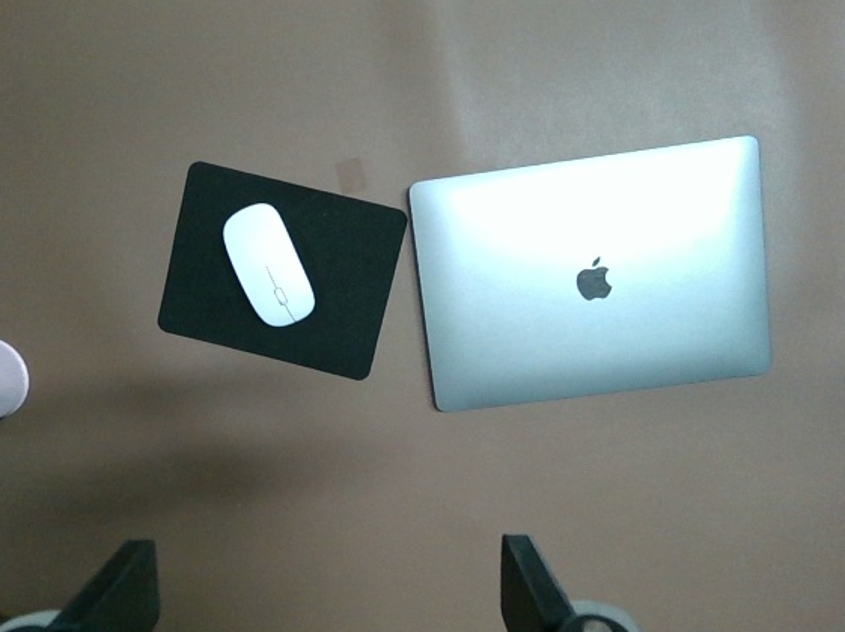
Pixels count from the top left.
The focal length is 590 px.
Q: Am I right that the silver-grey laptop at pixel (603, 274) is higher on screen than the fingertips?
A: Yes.
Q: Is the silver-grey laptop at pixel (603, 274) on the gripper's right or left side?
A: The answer is right.
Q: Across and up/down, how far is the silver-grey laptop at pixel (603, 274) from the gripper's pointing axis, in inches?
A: Move 8.6 inches to the right and 3.2 inches up.
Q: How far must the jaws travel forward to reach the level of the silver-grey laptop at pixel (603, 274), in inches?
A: Roughly 14.2 inches.
